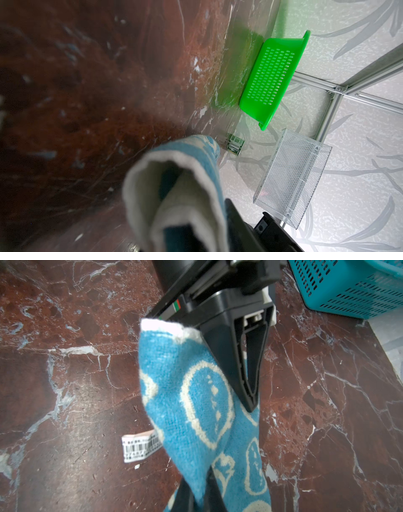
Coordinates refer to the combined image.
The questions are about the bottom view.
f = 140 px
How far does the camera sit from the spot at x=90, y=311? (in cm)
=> 19cm
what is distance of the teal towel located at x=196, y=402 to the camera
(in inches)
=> 3in
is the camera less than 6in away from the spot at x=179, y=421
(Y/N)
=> Y
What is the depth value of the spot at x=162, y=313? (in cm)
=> 10cm
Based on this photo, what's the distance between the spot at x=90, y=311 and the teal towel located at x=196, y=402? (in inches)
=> 8in
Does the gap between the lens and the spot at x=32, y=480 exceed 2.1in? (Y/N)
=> Y
